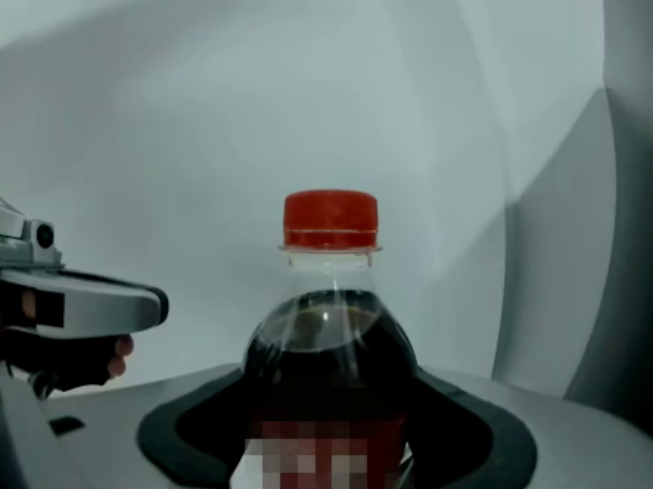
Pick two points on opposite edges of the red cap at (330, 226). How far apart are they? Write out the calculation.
Physical size ≈ 2.2 cm
Endpoints: (330, 190), (330, 251)
Size in the image = 251 − 190 = 61 px
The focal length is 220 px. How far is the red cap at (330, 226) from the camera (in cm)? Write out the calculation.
Depth = focal length × physical size / size in the image = 220 × 2.2 / 61 = 7.9 cm
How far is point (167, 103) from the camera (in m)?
0.193
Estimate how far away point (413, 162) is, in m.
0.396
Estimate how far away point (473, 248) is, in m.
0.369
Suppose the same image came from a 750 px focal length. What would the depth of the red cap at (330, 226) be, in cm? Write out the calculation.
Depth = focal length × physical size / size in the image = 750 × 2.2 / 61 = 27.0 cm
